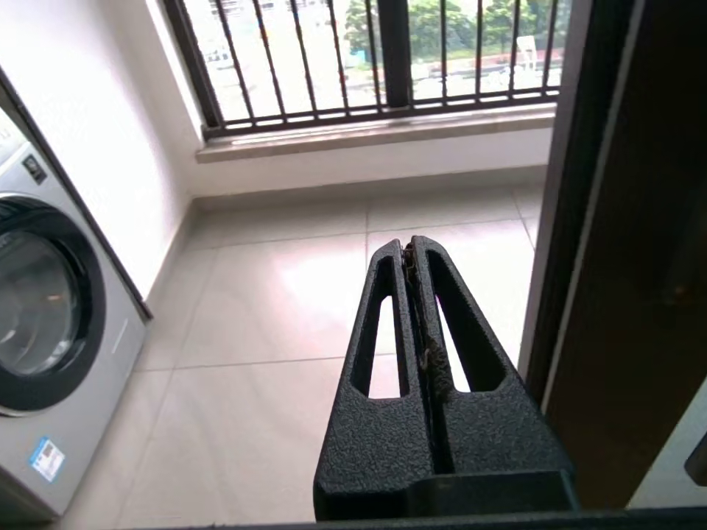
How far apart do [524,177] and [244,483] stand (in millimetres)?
1498

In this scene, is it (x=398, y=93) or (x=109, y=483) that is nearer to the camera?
(x=109, y=483)

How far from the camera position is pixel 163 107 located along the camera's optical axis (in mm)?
1887

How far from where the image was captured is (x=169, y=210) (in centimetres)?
195.6

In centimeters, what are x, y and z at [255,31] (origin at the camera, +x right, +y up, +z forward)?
(-38.4, 92.5, 190.1)

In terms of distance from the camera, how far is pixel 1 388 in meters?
1.021

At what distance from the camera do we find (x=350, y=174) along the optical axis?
199.1 cm

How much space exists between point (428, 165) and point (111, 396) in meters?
1.370

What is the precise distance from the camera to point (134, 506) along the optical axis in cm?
123.2

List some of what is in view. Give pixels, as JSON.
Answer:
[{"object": "clear glass balcony door", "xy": [635, 221]}]

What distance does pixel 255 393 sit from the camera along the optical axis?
140.5 cm

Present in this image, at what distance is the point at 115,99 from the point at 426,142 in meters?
1.123

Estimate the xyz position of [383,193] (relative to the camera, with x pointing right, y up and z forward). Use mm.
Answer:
(127, 294, 1986)

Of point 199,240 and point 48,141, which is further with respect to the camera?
point 199,240

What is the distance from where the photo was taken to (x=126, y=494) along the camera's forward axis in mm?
1256

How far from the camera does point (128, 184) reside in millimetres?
1681

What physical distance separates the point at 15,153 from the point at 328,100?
120.5cm
